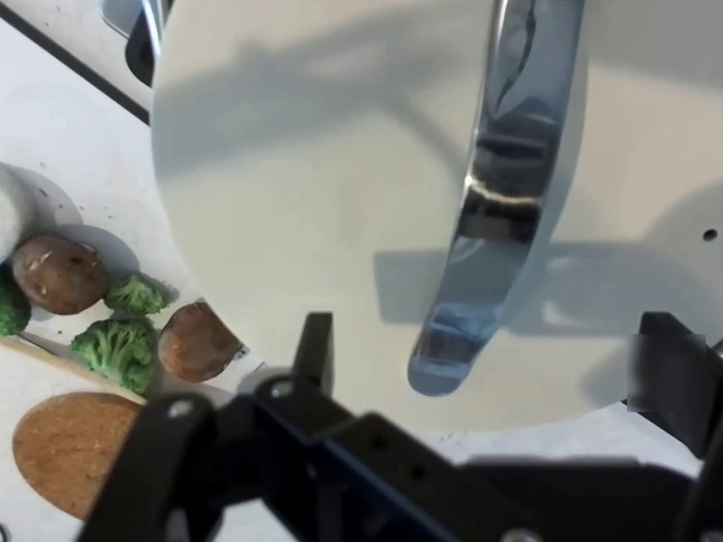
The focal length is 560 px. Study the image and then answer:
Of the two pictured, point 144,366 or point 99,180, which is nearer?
point 99,180

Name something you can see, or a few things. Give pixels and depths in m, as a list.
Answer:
- arched shiny metal handle [505, 185]: 0.142 m

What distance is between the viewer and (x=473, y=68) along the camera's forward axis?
147mm

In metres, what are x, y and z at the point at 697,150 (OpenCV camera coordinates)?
(0.094, -0.034, 0.155)

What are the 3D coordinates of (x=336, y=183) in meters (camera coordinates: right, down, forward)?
(-0.007, -0.026, 0.166)

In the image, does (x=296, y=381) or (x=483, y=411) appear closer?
(x=296, y=381)

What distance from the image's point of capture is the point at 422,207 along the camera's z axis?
16.8 centimetres

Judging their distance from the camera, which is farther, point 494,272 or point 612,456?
point 612,456

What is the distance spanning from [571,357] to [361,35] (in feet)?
0.415

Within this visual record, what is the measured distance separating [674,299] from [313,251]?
117 millimetres

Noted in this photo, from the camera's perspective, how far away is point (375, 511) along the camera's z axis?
8.4 cm

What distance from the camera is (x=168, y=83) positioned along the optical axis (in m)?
0.153

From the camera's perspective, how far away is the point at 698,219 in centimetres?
16.5

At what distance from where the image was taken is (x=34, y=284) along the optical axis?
1.116 ft

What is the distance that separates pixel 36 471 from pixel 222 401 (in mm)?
210

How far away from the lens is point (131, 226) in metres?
0.364

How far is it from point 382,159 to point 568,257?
66mm

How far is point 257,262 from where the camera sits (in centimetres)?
18.1
